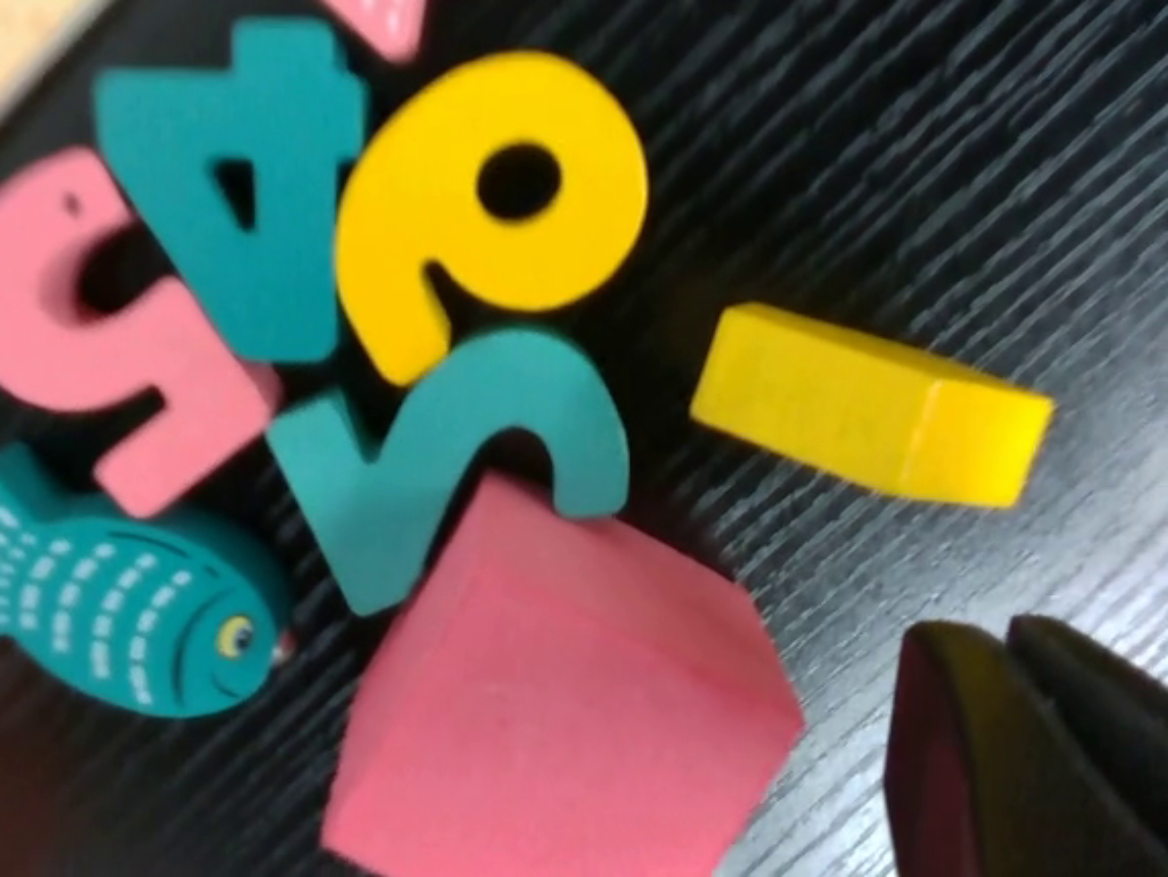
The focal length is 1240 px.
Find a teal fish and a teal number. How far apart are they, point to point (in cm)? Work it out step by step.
Teal fish: at (98, 584), depth ~ 14.0 cm
Teal number: at (455, 459), depth ~ 13.8 cm
Difference across the image ~ 4.2 cm
Depth difference = 14.0 - 13.8 = 0.2 cm
Straight-line distance = sqrt(difference across the image**2 + depth difference**2) = sqrt(4.2**2 + 0.2**2) = 4.2 cm
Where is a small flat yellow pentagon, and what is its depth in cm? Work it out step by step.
Position in the image: (875, 404)
Opposite edges: (707, 357), (1032, 465)
Size in pixels = sqrt((1032 - 707)**2 + (465 - 357)**2) = 342 px
True size ~ 3.4 cm
Depth = focal length * true size / size in pixels = 1240 * 3.4 / 342 = 12.3 cm
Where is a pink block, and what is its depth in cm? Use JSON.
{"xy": [557, 714], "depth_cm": 11.8}
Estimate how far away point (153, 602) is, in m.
0.140
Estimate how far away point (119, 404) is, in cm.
14.8
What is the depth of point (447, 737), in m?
0.119
